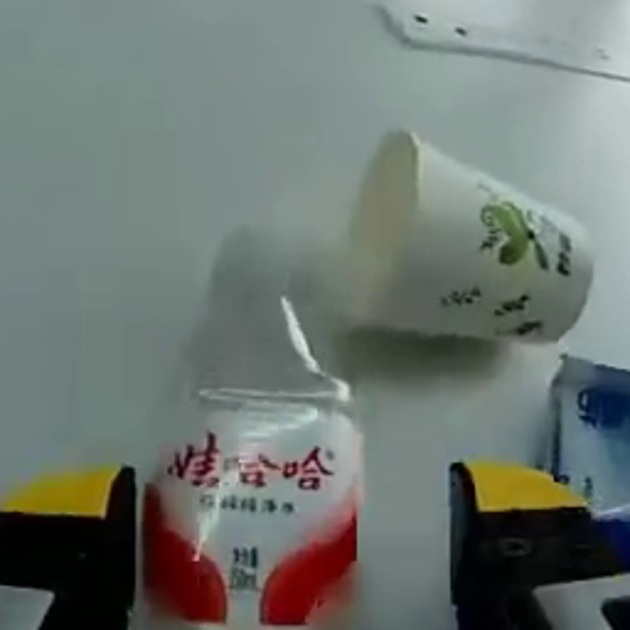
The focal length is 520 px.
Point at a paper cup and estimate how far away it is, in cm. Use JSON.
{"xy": [451, 252], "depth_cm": 14.9}
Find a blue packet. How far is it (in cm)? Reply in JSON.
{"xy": [626, 429], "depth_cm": 16.9}
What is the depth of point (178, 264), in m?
0.189
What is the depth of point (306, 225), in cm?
21.3
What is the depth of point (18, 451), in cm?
13.5
